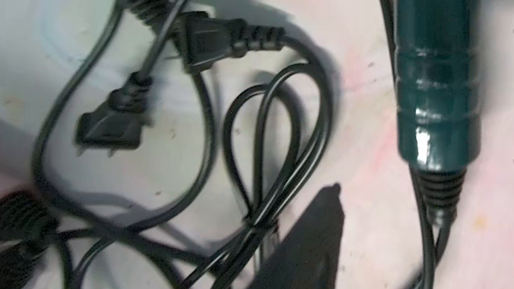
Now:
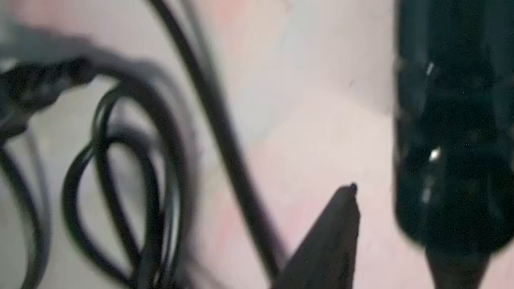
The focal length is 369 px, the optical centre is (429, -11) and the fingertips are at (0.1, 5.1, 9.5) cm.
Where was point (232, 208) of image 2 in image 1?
[394, 129]
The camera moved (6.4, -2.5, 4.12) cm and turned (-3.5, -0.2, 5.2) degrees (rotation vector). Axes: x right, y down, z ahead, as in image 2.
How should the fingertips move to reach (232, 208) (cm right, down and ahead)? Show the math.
Match in image 1: (394, 129)
Lens distortion: small
With the camera's turn undone = (394, 129) rotated by (3.5, 0.2, -5.2) degrees = (408, 106)
Parallax in x = 408 − 232 = 176 px
Pixels from centre = 408 − 429 = -21 px
Depth = (focal length × move right − pixels from centre × move ahead) ÷ parallax = (369 × 6.4 − (-21) × 4.12) ÷ 176 = (2361.6 − (-86.52)) ÷ 176 = 2448.12 ÷ 176 = 13.9 cm
Right of the camera ≈ -7.5 cm
Down from the camera ≈ 7.7 cm
From the fingertips = (right, down, depth) − fingertips = (-7.5, 7.7, 13.9) − (0.1, 5.1, 9.5) = (-7.6, 2.6, 4.4) cm
Between the fingers? no
